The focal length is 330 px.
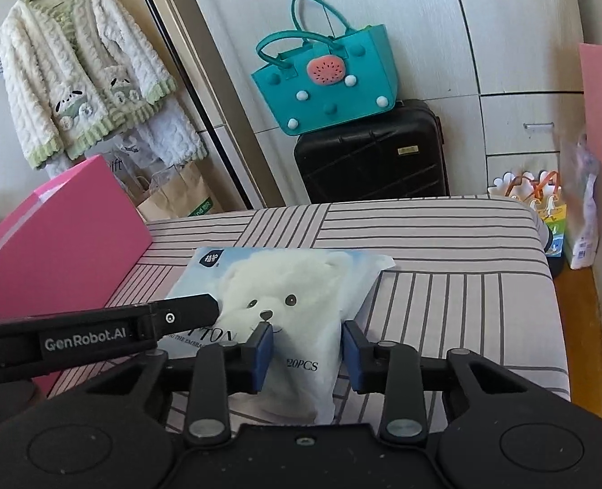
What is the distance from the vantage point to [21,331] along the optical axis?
0.076 metres

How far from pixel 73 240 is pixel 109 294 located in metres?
0.062

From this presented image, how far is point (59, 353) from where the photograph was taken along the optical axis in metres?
0.086

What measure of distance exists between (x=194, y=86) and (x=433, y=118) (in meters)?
0.850

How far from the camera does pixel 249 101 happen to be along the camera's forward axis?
0.963 m

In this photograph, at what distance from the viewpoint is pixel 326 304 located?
0.143 m

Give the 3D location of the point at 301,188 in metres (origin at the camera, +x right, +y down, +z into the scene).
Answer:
(0.003, -0.192, 1.132)

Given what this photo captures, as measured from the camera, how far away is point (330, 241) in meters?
0.232

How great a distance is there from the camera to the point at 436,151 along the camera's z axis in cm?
69.2

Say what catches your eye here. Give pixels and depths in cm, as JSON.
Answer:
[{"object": "striped bed", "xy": [442, 259], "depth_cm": 18.4}, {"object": "tall pink box", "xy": [60, 232], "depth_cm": 23.0}]

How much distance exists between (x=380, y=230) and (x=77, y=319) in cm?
18.6

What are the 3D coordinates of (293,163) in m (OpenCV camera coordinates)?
(-0.024, -0.264, 1.073)

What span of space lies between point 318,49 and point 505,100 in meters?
0.517

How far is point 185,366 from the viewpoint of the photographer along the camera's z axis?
0.087 meters

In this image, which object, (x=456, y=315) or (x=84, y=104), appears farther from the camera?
(x=84, y=104)

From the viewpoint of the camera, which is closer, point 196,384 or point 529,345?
point 196,384

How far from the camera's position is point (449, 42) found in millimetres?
677

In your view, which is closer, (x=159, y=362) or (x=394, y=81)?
(x=159, y=362)
